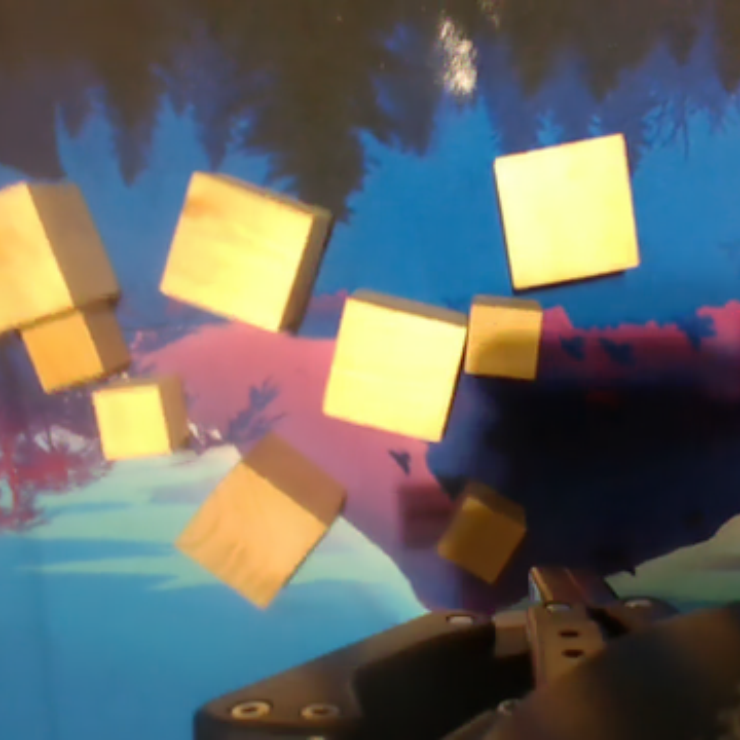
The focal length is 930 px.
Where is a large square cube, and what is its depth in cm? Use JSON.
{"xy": [399, 352], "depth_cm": 37.3}
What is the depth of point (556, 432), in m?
0.42
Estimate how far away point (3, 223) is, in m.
0.37
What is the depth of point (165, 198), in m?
0.41
